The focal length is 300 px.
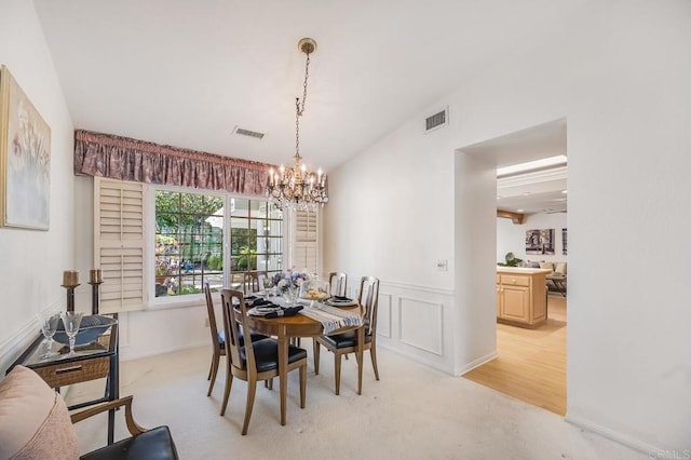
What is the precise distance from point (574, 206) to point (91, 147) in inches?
187

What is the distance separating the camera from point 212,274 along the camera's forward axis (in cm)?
428

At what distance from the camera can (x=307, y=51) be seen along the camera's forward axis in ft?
8.42

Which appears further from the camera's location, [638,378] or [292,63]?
[292,63]

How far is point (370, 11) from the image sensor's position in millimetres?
2287

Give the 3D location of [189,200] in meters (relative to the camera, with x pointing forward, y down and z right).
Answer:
(4.16, -0.41, -2.13)

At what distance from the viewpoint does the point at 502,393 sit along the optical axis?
2.83 m

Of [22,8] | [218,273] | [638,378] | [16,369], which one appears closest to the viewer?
[16,369]

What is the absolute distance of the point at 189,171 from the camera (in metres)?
3.96

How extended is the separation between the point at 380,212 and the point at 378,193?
263mm

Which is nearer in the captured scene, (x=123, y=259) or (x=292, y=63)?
(x=292, y=63)

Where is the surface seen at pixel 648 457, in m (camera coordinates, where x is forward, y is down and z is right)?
(2.02, 1.51, 2.01)

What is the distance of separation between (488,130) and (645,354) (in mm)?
2138

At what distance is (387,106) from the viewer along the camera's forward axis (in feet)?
11.5

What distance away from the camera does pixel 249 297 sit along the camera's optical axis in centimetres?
315

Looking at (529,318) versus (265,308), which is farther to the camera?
(529,318)

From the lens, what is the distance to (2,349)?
151 centimetres

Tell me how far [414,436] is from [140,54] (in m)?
3.63

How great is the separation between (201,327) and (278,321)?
86.7 inches

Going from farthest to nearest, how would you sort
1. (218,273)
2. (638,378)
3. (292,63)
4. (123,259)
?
(218,273) → (123,259) → (292,63) → (638,378)

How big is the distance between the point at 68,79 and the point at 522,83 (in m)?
3.98

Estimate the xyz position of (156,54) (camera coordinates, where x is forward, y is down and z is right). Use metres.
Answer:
(2.47, -1.43, -1.54)

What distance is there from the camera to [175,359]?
141 inches
